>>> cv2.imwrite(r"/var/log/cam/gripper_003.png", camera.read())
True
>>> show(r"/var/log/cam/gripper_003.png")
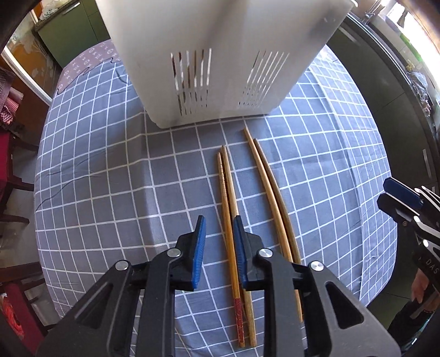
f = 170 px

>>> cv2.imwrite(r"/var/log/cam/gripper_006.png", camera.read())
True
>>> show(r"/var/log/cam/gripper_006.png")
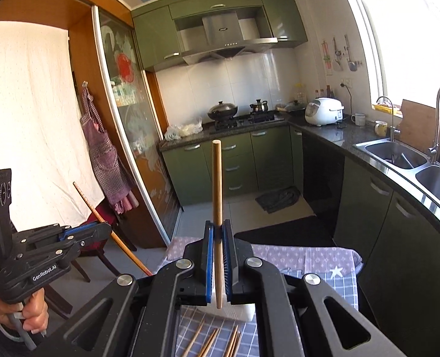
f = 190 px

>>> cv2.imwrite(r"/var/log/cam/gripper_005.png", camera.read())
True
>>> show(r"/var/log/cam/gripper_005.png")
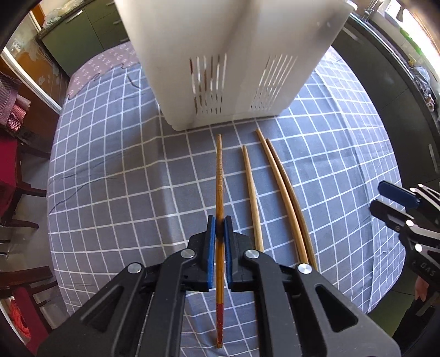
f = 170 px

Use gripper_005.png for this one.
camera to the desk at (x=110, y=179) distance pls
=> Roughly 162 mm
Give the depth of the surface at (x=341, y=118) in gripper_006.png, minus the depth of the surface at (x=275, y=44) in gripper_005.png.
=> 1178 mm
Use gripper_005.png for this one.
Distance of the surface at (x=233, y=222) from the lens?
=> Roughly 158 mm
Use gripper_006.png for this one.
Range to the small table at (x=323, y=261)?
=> Roughly 431 mm
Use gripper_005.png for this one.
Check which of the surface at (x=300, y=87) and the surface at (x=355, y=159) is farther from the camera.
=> The surface at (x=355, y=159)
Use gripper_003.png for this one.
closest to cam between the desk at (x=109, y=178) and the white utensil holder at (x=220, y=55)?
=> The white utensil holder
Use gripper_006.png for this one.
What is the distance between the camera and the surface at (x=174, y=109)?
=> Roughly 2108 mm
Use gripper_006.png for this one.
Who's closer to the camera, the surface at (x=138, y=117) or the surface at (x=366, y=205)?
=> The surface at (x=366, y=205)
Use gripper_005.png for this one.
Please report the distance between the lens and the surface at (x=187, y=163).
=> Roughly 169 mm
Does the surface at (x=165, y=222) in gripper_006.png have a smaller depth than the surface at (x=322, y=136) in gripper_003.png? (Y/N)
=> N
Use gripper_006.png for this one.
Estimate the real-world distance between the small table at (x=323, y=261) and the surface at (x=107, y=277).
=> Roughly 1769 mm
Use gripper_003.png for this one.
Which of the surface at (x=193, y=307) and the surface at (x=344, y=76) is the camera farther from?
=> The surface at (x=344, y=76)
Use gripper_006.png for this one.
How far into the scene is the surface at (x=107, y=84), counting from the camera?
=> Roughly 950 mm
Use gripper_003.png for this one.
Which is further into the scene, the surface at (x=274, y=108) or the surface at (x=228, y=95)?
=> The surface at (x=274, y=108)
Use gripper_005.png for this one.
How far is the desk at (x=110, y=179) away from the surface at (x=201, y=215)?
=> Roughly 111 mm
